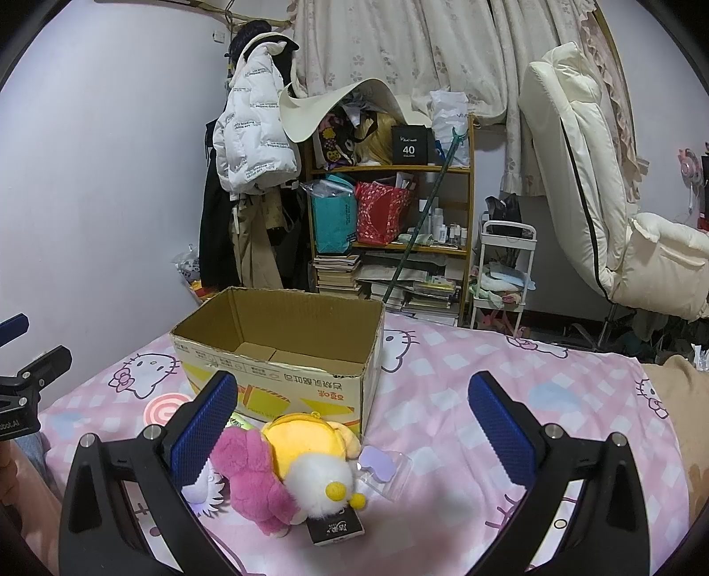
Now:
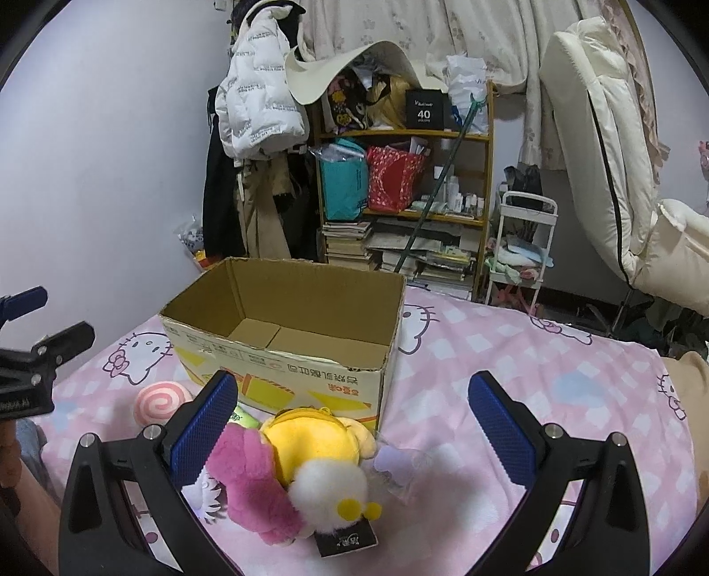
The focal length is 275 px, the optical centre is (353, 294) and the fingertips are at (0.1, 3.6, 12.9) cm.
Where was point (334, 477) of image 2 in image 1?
[324, 466]
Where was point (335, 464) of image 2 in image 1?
[324, 457]
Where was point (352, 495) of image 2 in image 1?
[340, 480]
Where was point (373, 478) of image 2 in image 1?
[358, 474]
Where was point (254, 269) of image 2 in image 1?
[253, 298]
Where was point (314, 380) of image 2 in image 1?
[306, 387]
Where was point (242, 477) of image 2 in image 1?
[244, 470]
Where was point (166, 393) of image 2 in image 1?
[173, 402]
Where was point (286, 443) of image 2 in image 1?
[282, 442]
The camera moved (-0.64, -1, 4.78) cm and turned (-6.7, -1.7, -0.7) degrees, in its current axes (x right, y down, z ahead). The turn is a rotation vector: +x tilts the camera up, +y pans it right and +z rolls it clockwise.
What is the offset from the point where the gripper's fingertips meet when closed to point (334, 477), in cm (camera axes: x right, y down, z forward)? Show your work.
In image 1: (324, 466)
Lens distortion: noticeable, but triangulation still works here
With the camera's turn undone = (324, 466) rotated by (6.7, 1.7, 0.7) degrees = (332, 423)
Shift in y = 423 − 477 = -54 px
Pixels from centre = 423 − 294 = 129 px
Depth = (focal length × move down − pixels from centre × move ahead) / shift = (275 × (-1) − 129 × 4.78) / (-54) = (-275 − 616.62) / (-54) = -891.62 / (-54) = 16.5 cm
Right of the camera ≈ -1.3 cm
Down from the camera ≈ 13.2 cm
From the fingertips = (right, down, depth) − fingertips = (-1.3, 13.2, 16.5) − (0.1, 3.6, 12.9) = (-1.4, 9.6, 3.6) cm
Between the fingers? no
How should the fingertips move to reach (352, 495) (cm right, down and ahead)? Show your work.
In image 1: (340, 480)
Lens distortion: too large to triangulate
Depth ≈ 14.5 cm
Right of the camera ≈ 0.0 cm
Down from the camera ≈ 13.2 cm
From the fingertips = (right, down, depth) − fingertips = (0.0, 13.2, 14.5) − (0.1, 3.6, 12.9) = (-0.1, 9.6, 1.6) cm
Between the fingers? no
